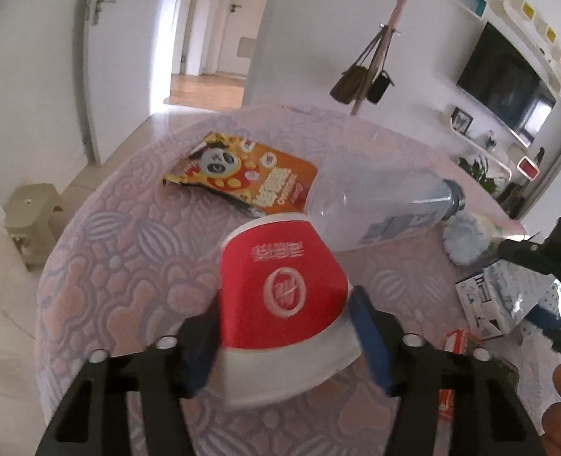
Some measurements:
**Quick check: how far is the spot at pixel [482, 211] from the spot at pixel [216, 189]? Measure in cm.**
35.2 centimetres

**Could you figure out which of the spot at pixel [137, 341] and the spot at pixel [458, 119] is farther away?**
The spot at pixel [458, 119]

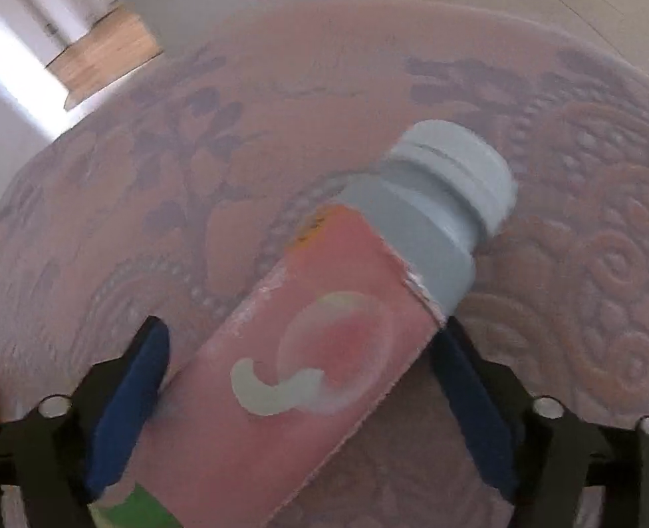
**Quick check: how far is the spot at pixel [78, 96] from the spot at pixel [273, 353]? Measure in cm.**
237.3 centimetres

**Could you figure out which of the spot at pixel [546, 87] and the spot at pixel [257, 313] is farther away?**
The spot at pixel [546, 87]

